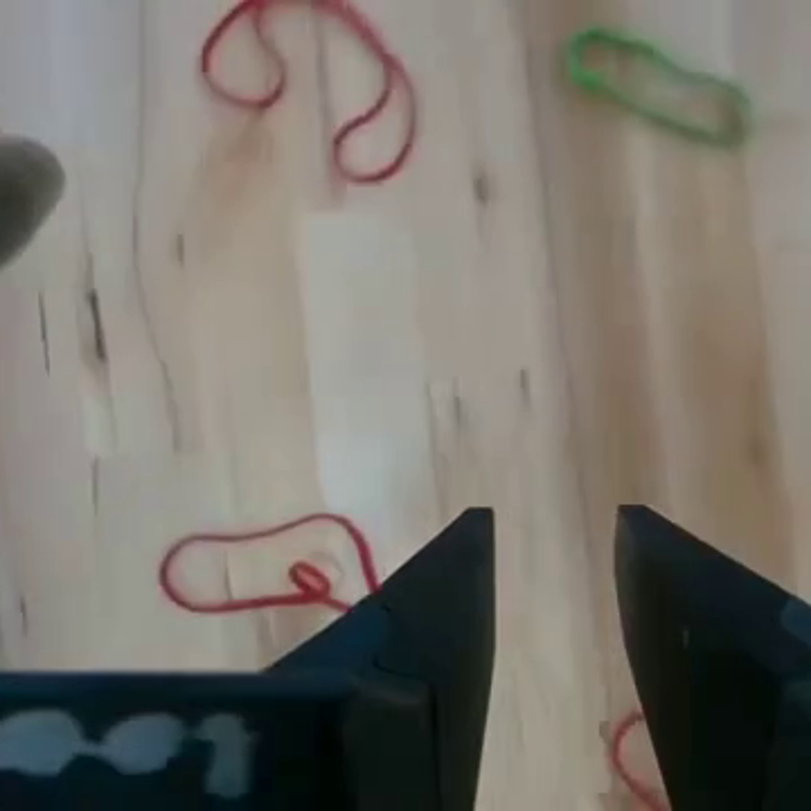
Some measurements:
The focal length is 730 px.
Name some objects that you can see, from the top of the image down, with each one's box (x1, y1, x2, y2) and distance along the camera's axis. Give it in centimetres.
1. green rubber band: [565, 27, 752, 149], 27.7 cm
2. red rubber band: [158, 514, 381, 615], 27.0 cm

